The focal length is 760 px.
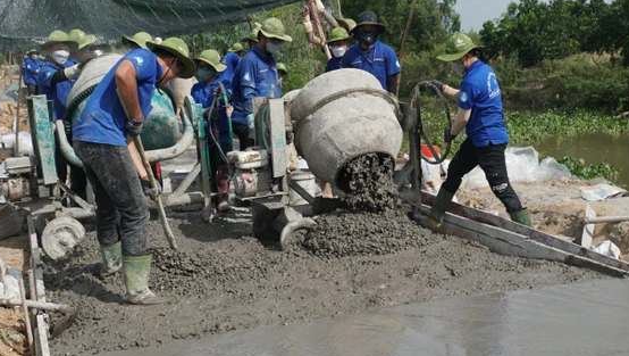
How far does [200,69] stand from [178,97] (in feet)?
8.54

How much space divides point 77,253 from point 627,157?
41.6 ft

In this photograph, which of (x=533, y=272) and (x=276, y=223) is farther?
(x=276, y=223)

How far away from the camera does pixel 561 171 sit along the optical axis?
9.69m

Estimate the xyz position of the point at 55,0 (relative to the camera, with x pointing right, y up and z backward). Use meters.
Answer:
(-3.28, 2.24, -9.57)

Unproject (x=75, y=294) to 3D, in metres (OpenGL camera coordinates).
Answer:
(-1.55, -0.75, -4.92)

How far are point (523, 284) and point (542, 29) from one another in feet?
93.6

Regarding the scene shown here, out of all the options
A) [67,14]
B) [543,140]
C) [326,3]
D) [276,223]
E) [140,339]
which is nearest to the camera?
[140,339]

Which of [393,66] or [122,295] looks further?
[393,66]

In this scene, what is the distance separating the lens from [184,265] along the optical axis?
504 cm

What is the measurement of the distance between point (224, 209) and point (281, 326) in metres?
2.96

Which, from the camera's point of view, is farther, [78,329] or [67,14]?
[67,14]

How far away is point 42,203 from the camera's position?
20.8 ft

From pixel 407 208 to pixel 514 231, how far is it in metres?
0.94

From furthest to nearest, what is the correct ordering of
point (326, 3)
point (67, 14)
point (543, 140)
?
point (326, 3) → point (543, 140) → point (67, 14)

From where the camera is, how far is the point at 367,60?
687 cm

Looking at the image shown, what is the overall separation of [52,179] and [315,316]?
2.95 metres

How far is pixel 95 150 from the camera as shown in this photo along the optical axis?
180 inches

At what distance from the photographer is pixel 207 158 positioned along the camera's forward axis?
21.7 ft

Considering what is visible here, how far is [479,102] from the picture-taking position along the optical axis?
580cm

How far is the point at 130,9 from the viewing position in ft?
32.3

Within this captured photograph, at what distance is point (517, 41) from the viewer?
31.9 m

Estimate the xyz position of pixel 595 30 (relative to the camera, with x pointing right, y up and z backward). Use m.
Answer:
(10.97, 5.76, -29.66)
